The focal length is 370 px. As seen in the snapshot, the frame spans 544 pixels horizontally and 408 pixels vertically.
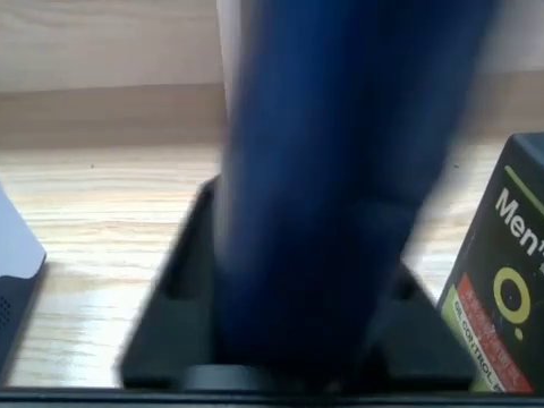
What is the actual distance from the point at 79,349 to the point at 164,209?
102 millimetres

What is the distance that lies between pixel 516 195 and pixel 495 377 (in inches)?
2.27

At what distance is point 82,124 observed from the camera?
1.139ft

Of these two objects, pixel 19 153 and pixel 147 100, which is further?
pixel 147 100

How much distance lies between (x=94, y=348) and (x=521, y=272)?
0.174 m

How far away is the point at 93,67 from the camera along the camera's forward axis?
0.393 meters

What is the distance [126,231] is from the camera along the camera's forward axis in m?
0.231

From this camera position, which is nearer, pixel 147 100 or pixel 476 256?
pixel 476 256

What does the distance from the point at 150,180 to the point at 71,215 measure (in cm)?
5.9

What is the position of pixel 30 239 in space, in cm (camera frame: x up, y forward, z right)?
(-1.9, 18.9, -12.9)

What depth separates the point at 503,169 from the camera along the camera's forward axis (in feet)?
0.374

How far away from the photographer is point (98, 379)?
160 millimetres

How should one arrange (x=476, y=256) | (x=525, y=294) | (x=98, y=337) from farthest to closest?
(x=98, y=337) → (x=476, y=256) → (x=525, y=294)

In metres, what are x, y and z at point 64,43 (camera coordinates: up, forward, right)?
(0.170, 0.376, -0.220)

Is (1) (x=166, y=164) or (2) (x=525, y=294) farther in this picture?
(1) (x=166, y=164)

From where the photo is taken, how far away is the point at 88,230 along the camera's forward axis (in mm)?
233

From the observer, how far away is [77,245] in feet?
0.730

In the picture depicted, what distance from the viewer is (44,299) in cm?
19.2

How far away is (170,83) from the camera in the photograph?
40.4cm

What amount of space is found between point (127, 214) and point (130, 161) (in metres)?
0.067

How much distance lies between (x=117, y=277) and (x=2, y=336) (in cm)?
6.0

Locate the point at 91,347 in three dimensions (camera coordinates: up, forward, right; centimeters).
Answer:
(-6.9, 17.1, -8.6)

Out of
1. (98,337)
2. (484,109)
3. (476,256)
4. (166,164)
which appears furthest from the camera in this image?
(484,109)
